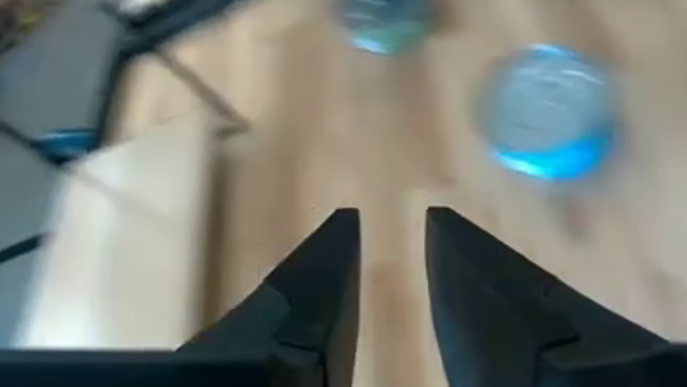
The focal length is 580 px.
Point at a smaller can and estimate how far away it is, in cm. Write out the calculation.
Pixel: (549, 93)
Endpoints: (480, 113), (615, 113)
Size in pixels = 615 - 480 = 135 px
Physical size ~ 8.4 cm
Depth = focal length * physical size / size in pixels = 580 * 8.4 / 135 = 36.1 cm
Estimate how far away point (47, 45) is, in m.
3.377
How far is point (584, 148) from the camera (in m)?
0.356
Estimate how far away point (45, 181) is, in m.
2.486
